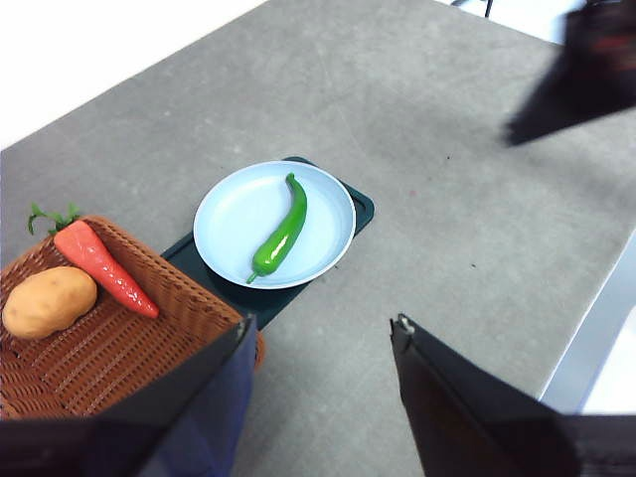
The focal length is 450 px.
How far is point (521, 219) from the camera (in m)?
0.582
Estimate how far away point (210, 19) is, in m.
0.838
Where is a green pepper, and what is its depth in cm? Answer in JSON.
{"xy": [272, 252], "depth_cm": 53.0}
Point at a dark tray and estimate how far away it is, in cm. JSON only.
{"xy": [263, 303], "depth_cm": 51.3}
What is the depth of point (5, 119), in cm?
65.8
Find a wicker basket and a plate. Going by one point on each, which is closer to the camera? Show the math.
Wicker basket: at (76, 372), depth ≈ 46.0 cm
Plate: at (245, 206), depth ≈ 60.0 cm
Compare the depths: 46.0 < 60.0
Closer to the camera: wicker basket
